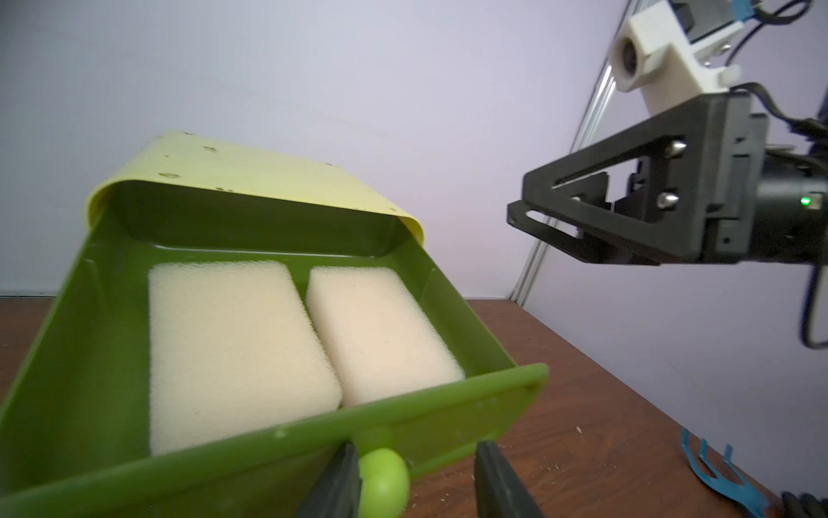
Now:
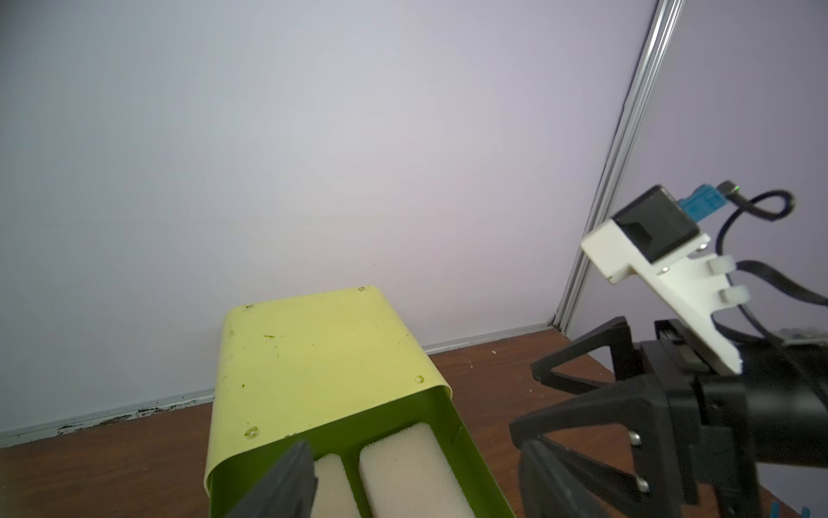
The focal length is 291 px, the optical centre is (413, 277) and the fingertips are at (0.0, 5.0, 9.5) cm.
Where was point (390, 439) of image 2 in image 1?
[349, 269]
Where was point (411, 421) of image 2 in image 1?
[375, 264]
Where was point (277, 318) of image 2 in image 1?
[223, 146]
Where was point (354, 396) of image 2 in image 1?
[306, 193]
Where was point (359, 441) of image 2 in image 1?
[306, 258]
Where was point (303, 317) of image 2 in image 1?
[254, 154]
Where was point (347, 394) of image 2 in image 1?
[299, 190]
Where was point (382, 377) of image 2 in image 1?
[346, 197]
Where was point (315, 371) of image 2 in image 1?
[264, 173]
